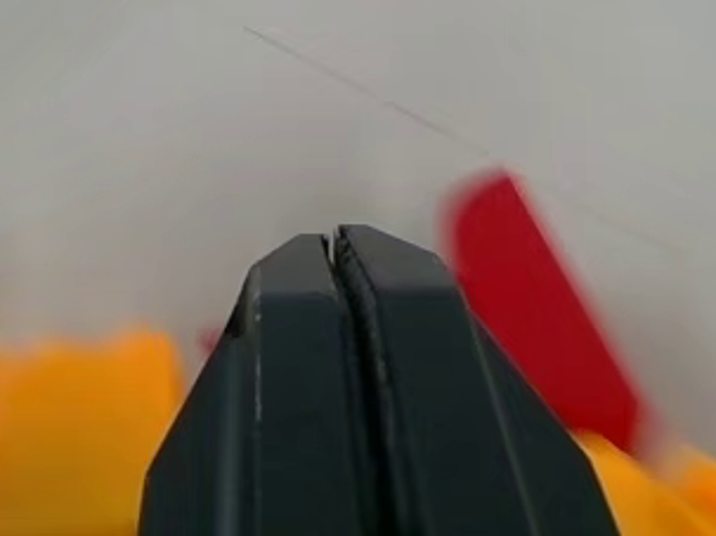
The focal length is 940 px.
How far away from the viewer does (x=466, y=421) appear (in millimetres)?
65

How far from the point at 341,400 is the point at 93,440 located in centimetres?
7.2

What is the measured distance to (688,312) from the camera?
0.609 feet

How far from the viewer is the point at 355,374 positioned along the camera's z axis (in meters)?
0.070

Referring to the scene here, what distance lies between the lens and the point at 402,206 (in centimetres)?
21.2

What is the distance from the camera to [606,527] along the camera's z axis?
63mm

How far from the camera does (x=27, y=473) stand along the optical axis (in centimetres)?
12.3

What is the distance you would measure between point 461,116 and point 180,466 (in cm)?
18.5

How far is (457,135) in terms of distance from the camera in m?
0.232

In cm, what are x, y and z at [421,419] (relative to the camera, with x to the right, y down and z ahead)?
(0.4, 1.0, 6.5)

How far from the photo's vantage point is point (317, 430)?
0.209 ft

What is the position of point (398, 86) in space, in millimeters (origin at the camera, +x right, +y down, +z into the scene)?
(11, -49, 251)

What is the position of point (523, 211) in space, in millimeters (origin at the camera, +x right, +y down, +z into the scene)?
(31, -11, 177)

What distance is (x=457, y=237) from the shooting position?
0.171m
